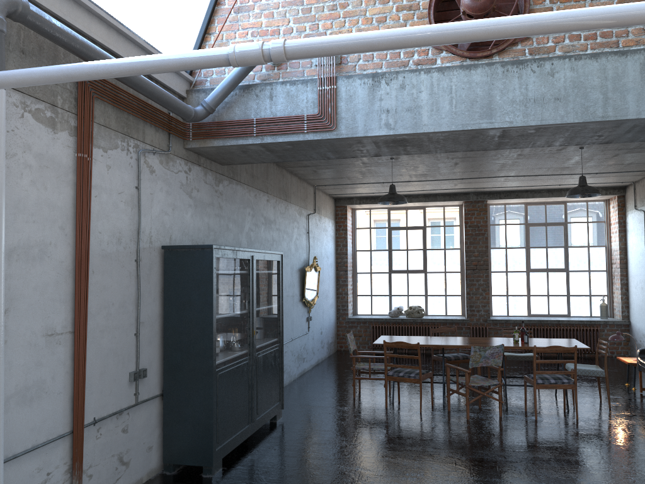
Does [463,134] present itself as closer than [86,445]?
No

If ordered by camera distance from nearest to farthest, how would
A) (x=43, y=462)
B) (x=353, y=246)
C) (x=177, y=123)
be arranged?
(x=43, y=462) < (x=177, y=123) < (x=353, y=246)

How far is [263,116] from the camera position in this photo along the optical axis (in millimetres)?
6119

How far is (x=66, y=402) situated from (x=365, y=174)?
758 cm

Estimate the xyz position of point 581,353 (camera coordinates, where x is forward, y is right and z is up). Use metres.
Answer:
(12.75, 5.92, -2.54)

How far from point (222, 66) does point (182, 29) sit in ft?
12.1

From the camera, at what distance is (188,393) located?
5.59 metres

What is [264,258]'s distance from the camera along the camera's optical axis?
7.17 metres

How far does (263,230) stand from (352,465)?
4.20 m

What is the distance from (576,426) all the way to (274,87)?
5.62 meters

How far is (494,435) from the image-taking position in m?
6.81

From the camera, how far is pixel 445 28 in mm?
2530

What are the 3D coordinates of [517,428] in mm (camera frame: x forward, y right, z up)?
(7072, 2468, -2365)

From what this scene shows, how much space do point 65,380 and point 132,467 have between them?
135 centimetres

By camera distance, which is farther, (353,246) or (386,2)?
(353,246)

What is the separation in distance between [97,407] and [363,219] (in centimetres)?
1096

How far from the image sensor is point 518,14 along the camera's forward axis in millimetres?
5886

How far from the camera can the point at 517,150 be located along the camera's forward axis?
887cm

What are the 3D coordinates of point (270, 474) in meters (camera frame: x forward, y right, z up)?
(5.57, -0.52, -2.31)

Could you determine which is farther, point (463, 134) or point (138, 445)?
point (463, 134)

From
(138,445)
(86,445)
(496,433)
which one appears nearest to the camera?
(86,445)

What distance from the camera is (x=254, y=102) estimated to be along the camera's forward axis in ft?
20.2

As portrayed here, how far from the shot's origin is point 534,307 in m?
14.0
